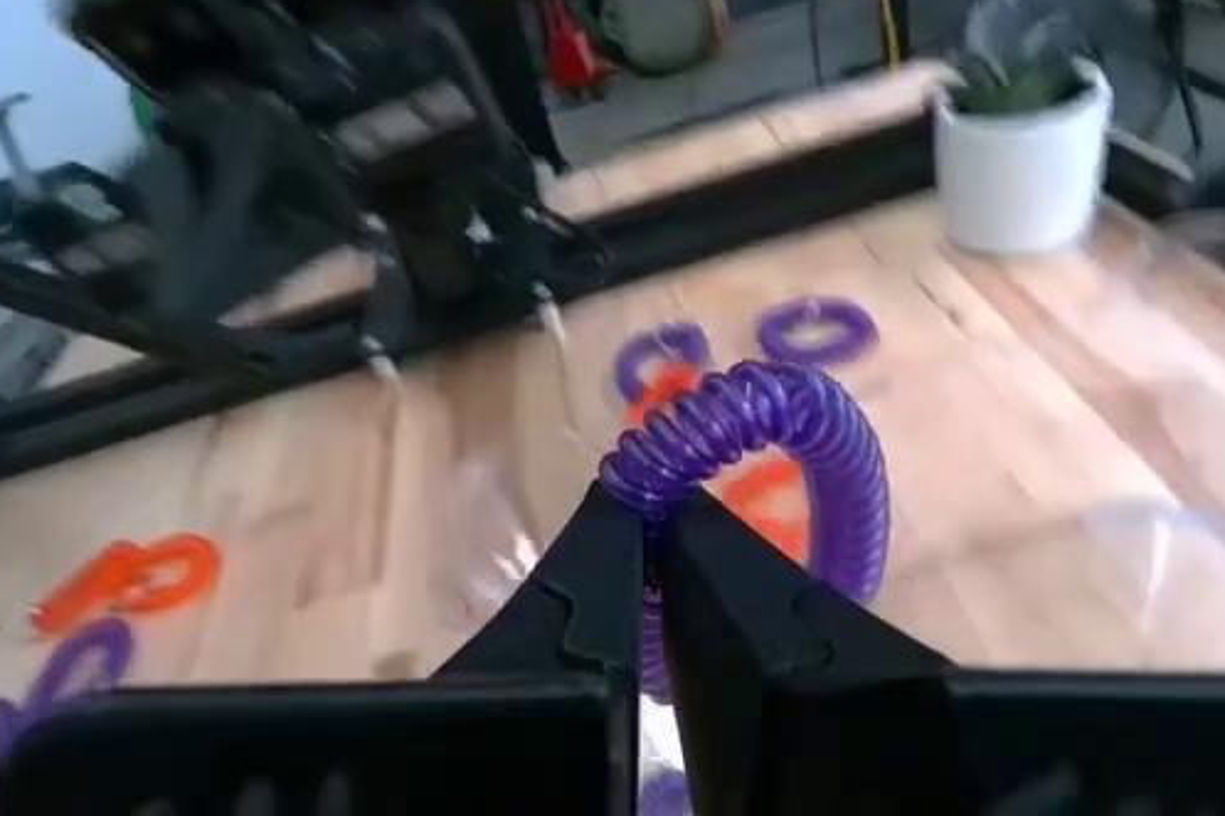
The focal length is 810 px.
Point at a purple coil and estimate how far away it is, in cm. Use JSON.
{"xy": [757, 405], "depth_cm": 10.1}
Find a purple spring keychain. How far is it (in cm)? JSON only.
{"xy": [836, 311], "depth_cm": 41.8}
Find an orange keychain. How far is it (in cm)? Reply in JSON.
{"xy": [112, 583], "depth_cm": 40.5}
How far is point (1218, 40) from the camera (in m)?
2.315
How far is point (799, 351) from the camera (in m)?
0.400
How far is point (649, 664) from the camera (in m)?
0.096
